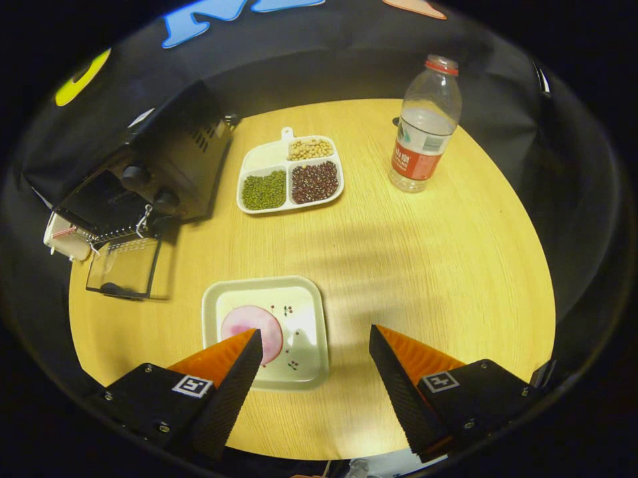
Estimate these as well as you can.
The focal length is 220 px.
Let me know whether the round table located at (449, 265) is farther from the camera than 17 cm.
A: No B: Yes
B
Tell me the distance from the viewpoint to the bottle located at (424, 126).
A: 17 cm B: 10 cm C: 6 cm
A
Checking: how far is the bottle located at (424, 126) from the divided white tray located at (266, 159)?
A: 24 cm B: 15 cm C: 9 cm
A
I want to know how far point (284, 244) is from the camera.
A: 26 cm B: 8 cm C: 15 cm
A
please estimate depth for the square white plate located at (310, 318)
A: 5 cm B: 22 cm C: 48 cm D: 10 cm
B
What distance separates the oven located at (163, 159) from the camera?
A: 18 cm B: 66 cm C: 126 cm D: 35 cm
A
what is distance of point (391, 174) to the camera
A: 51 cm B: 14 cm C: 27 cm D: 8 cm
C
